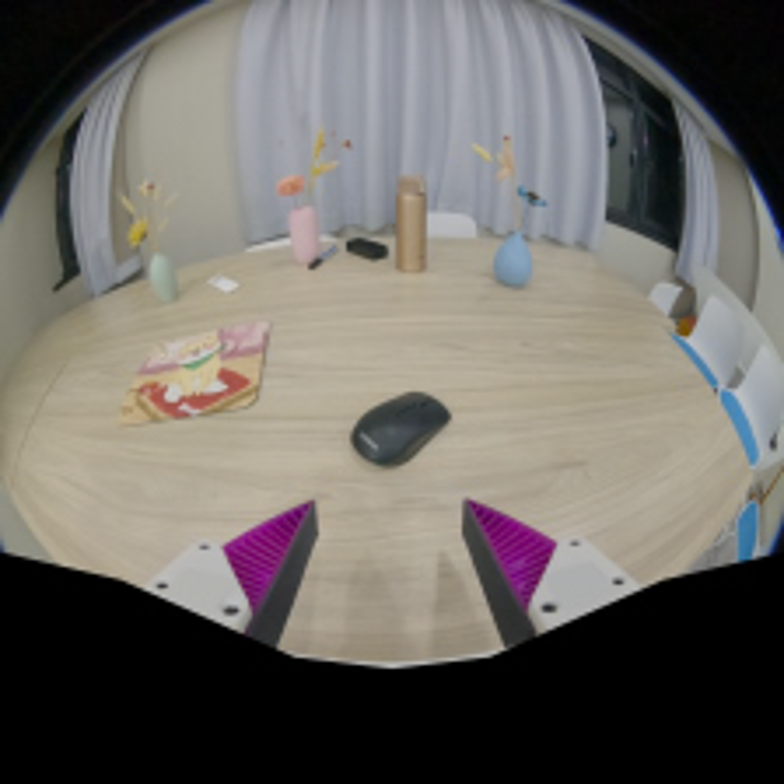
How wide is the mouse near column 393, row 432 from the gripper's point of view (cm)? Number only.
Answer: 5.5
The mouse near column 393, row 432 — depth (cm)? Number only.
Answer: 28.8
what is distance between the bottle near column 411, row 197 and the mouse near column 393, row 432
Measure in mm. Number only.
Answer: 480
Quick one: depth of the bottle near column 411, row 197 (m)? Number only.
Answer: 0.518
